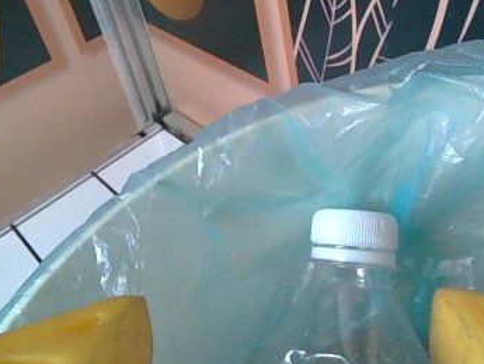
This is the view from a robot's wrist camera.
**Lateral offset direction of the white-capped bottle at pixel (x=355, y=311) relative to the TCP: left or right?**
right

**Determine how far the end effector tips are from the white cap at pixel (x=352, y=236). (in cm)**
10.5

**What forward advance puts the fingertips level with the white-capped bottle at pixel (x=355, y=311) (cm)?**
7.2

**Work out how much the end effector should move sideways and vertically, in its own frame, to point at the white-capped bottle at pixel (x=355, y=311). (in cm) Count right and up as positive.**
(2.5, -7.2)

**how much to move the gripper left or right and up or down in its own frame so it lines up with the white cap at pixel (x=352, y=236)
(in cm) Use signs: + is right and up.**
(2.5, -5.2)

